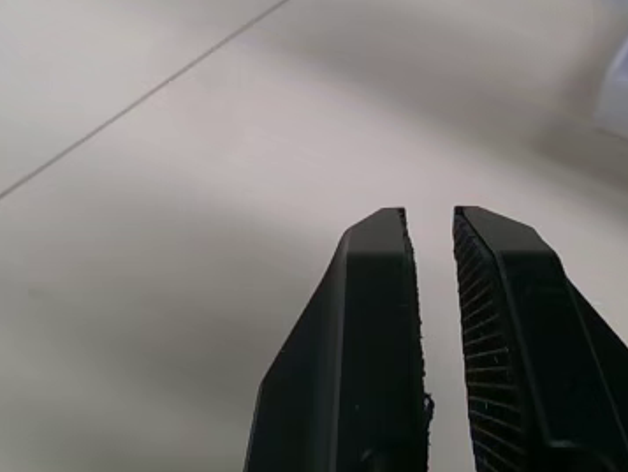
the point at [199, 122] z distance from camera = 0.225 m
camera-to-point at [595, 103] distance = 0.206 m
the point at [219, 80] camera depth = 0.236 m
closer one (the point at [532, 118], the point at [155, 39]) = the point at [532, 118]
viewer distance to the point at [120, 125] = 0.229 m
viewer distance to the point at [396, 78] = 0.225 m
